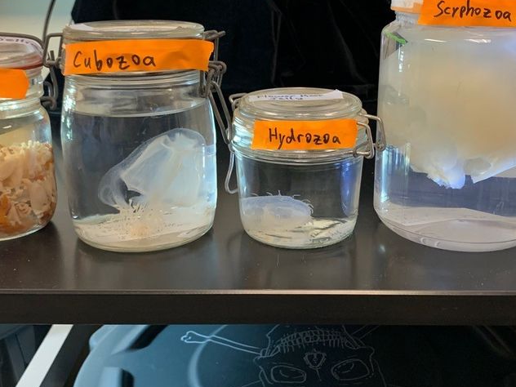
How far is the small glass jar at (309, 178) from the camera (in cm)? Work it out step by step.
Opposite edges: (300, 88), (300, 249)
True span ≈ 15.0 cm
Apparent span = 249 − 88 = 161 px
Focal length ≈ 640 px
Distance = focal length × true span ÷ apparent span = 640 × 15.0 ÷ 161 = 59.6 cm
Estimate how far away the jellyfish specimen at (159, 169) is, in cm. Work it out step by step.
Opposite edges: (100, 181), (204, 181)
True span ≈ 9.4 cm
Apparent span = 204 − 100 = 104 px
Distance = focal length × true span ÷ apparent span = 640 × 9.4 ÷ 104 = 57.8 cm
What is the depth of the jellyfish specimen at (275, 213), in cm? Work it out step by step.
Opposite edges: (240, 213), (312, 212)
True span ≈ 6.8 cm
Apparent span = √((312 − 240)² + (213 − 212)²) = 72 px
Distance = focal length × true span ÷ apparent span = 640 × 6.8 ÷ 72 = 60.4 cm
